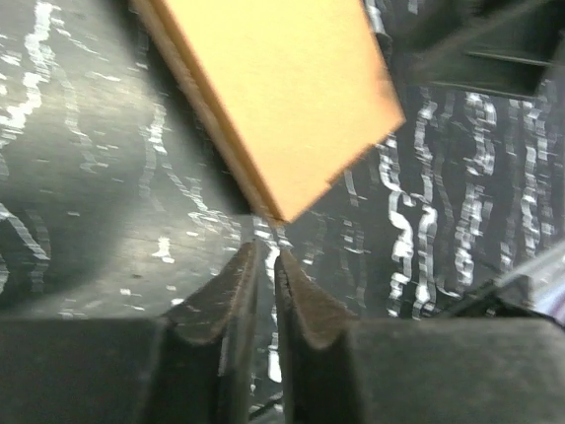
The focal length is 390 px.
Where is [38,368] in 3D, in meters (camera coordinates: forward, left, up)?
(0.031, 0.020, -0.013)

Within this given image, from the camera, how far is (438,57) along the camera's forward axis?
246 mm

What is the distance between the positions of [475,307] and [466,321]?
18.43 inches

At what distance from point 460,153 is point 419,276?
13.5 cm

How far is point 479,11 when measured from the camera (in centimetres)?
28.1

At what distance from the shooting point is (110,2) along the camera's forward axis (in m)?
0.197

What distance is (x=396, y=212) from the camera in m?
0.351

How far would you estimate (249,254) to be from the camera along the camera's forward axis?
5.10 inches

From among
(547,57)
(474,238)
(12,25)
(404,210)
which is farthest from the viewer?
(474,238)

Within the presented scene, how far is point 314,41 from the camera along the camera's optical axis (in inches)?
9.36

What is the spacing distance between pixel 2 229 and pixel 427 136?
0.339m

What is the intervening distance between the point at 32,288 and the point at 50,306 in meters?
0.013

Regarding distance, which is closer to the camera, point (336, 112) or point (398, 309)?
point (336, 112)

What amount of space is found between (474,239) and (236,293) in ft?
1.344

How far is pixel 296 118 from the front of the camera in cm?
23.5

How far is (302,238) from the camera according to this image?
29.0 cm

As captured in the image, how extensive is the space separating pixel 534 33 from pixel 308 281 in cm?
23.3

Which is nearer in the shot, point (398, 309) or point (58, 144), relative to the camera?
point (58, 144)

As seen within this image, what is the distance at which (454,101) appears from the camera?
0.386 m

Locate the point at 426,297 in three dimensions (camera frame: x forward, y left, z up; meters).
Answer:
(0.392, -0.144, -0.085)

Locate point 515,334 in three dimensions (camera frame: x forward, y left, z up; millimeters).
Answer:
(34, -20, -11)

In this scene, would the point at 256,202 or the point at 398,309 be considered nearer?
the point at 256,202

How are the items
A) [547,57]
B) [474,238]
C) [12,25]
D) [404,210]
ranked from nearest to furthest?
[12,25] < [547,57] < [404,210] < [474,238]
